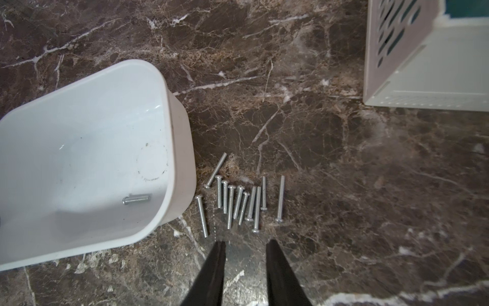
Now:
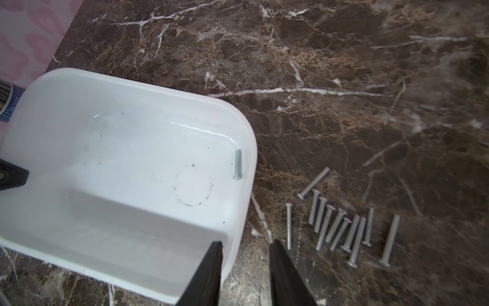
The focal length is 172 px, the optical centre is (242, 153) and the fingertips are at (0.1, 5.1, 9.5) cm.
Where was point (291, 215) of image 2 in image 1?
[203, 205]
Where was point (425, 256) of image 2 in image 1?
[309, 202]
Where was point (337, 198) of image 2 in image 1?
[237, 177]
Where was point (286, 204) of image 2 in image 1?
[197, 197]
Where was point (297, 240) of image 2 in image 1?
[213, 226]
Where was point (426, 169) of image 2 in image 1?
[298, 130]
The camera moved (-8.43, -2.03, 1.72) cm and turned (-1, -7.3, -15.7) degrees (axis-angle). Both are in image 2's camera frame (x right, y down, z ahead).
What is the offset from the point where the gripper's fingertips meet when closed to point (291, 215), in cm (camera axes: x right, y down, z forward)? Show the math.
In image 1: (203, 205)
Lens distortion: small
Corrected for the turn = (203, 205) rotated by (1, 7.3, 15.7) degrees = (214, 191)
Parallax in x = 214 - 291 = -77 px
Pixels from centre = 214 - 242 = -28 px
Depth = (focal length * move right - pixels from centre * move ahead) / parallax = (172 * (-8.43) - (-28) * 1.72) / (-77) = (-1449.96 - (-48.16)) / (-77) = -1401.8 / (-77) = 18.2 cm
Right of the camera ~ 5.2 cm
Down from the camera ~ 6.1 cm
Offset = (right, down, depth) - fingertips = (5.2, 6.1, 18.2) - (0.1, 5.1, 9.5) = (5.1, 1.0, 8.7) cm
Between the fingers? no
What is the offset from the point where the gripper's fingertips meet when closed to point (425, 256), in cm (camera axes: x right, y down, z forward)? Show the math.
In image 1: (309, 202)
Lens distortion: small
Corrected for the turn = (309, 202) rotated by (1, 7.3, 15.7) degrees = (318, 222)
Parallax in x = 318 - 425 = -107 px
Pixels from centre = 318 - 242 = 76 px
Depth = (focal length * move right - pixels from centre * move ahead) / parallax = (172 * (-8.43) - 76 * 1.72) / (-107) = (-1449.96 - 130.72) / (-107) = -1580.68 / (-107) = 14.8 cm
Right of the camera ~ 15.8 cm
Down from the camera ~ 8.3 cm
Offset = (right, down, depth) - fingertips = (15.8, 8.3, 14.8) - (0.1, 5.1, 9.5) = (15.7, 3.2, 5.3) cm
Between the fingers? no
